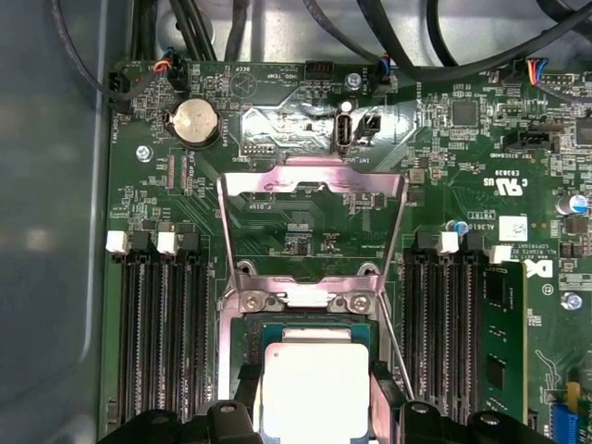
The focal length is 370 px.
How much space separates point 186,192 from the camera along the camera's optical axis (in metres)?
0.17

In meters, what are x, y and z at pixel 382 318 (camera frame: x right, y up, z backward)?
(0.039, -0.041, -0.162)

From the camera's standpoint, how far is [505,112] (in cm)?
16.9

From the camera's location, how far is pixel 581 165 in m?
0.17

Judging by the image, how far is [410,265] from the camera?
0.16 meters

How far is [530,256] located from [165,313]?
0.17 meters

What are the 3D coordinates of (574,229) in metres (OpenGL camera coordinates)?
(0.127, -0.002, -0.164)

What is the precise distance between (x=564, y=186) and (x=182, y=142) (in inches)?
6.95

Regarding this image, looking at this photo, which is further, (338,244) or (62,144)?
(338,244)

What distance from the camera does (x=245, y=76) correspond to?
0.17 m

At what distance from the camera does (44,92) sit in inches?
4.95

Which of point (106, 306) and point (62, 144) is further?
point (106, 306)

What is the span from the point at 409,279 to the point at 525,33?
0.14m

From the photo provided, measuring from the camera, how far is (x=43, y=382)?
0.13 meters

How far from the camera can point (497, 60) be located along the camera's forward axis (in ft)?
0.53

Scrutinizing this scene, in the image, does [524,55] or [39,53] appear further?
[524,55]

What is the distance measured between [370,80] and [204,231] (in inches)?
3.98
